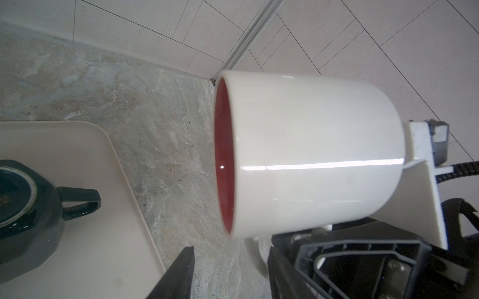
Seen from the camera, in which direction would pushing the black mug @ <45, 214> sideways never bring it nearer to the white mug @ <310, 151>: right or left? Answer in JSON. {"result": "left"}
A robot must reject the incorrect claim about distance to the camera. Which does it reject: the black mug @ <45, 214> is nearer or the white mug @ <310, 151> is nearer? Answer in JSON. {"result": "the black mug is nearer"}
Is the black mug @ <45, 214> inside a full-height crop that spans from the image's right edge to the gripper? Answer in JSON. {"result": "no"}
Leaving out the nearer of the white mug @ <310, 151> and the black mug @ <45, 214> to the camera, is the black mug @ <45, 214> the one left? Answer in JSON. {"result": "yes"}
